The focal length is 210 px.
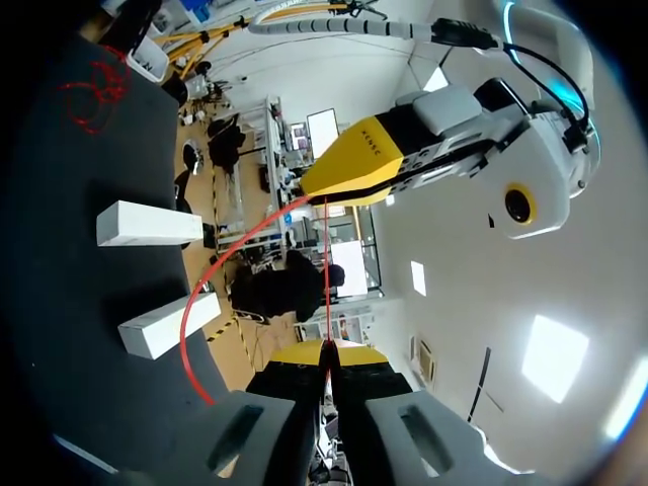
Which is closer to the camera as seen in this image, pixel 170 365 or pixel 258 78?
pixel 170 365

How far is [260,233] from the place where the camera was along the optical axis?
2007 mm

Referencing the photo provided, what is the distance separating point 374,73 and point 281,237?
268.7 centimetres

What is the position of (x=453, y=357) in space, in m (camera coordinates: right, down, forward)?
(1.790, 1.594, 2.415)

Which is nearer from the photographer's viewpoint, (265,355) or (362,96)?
(265,355)

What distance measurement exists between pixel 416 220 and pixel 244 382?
11.375ft

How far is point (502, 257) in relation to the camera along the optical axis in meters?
1.427

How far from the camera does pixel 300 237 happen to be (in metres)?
3.374

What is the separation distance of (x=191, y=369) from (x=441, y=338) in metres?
3.412

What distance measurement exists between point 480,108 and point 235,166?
2.700 metres

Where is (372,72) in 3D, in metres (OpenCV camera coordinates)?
(0.612, -2.525, 2.257)

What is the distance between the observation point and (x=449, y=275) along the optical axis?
8.338 ft

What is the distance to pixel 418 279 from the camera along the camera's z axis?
145.40 inches

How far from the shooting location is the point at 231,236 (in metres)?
2.039

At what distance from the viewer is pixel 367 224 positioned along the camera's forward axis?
6.315m

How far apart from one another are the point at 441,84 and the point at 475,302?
2.425m

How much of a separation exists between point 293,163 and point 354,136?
4786mm

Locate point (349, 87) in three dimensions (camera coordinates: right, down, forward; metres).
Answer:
(0.317, -2.504, 2.640)

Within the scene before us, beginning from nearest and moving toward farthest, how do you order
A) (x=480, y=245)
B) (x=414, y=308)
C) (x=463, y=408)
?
(x=480, y=245) < (x=463, y=408) < (x=414, y=308)

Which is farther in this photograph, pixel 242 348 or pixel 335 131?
pixel 335 131

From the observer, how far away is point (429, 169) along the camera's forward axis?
11.1 centimetres

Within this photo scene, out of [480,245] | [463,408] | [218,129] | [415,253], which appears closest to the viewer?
[218,129]

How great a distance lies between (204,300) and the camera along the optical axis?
0.453 metres
